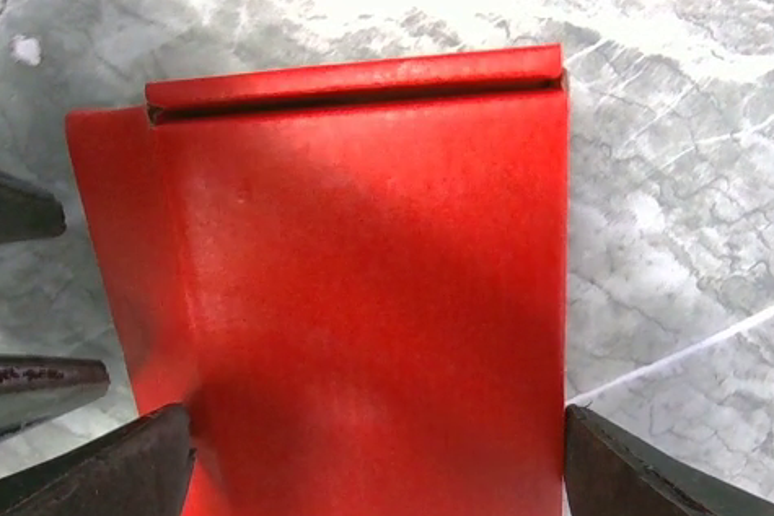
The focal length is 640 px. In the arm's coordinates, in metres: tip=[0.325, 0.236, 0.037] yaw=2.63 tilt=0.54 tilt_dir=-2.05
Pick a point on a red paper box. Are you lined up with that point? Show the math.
Red paper box: at (328, 240)
Going straight down, the gripper lands at: (373, 420)
Error right in the picture ~ -0.008 m
Error up in the picture ~ 0.043 m
Picture right, in the arm's axes = (cos(yaw), sin(yaw)) = (cos(2.63), sin(2.63)) = (-0.872, 0.490)
Picture up, in the arm's axes = (-sin(yaw), cos(yaw)) = (-0.490, -0.872)
Move = error right * picture right + error up * picture up = -0.008 * (-0.872, 0.490) + 0.043 * (-0.490, -0.872) = (-0.014, -0.041) m
Goal = tip + move = (0.325, 0.236) + (-0.014, -0.041) = (0.311, 0.195) m
Length of the move = sqrt((-0.014)**2 + (-0.041)**2) = 0.043 m
Lined up (within 0.02 m)? 0.043 >= 0.02, so no
